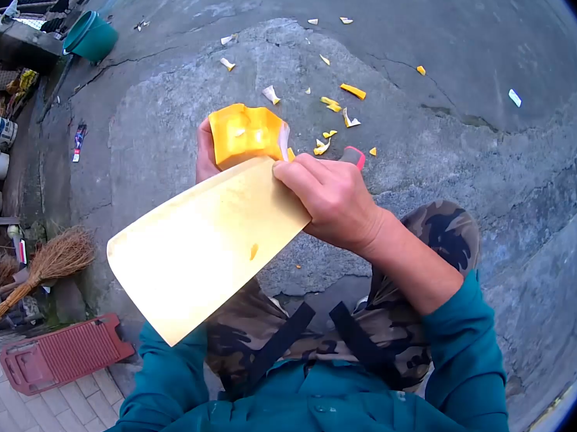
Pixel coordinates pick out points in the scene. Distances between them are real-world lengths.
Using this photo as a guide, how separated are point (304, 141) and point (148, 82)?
2.204 ft

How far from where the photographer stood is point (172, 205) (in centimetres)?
16.0

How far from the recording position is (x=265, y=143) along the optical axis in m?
0.24

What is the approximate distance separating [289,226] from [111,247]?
5.31 inches

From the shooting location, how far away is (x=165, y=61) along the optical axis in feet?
2.30

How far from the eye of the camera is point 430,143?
546 millimetres

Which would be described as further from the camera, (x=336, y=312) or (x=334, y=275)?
(x=334, y=275)

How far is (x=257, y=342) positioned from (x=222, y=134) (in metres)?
0.30

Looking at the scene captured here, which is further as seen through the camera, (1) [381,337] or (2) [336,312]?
(2) [336,312]

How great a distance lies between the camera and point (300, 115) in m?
0.60

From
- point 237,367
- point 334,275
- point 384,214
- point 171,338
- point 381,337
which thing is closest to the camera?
point 171,338

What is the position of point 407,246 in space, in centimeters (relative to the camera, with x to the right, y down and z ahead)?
(12.1, 3.1, 22.1)

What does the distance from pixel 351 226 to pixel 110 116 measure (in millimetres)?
1030

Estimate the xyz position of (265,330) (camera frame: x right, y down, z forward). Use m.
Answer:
(-0.032, 0.181, 0.343)

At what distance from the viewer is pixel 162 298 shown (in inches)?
4.80

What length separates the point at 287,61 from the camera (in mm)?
605

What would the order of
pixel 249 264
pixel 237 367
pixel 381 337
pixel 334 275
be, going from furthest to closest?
pixel 334 275 → pixel 237 367 → pixel 381 337 → pixel 249 264

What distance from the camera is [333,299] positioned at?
58.7 centimetres

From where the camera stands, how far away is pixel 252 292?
36.5 centimetres

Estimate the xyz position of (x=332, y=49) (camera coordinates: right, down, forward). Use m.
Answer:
(0.148, -0.505, 0.591)

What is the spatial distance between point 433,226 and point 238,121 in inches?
10.86

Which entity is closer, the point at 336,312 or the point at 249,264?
the point at 249,264

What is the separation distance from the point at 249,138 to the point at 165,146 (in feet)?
1.92
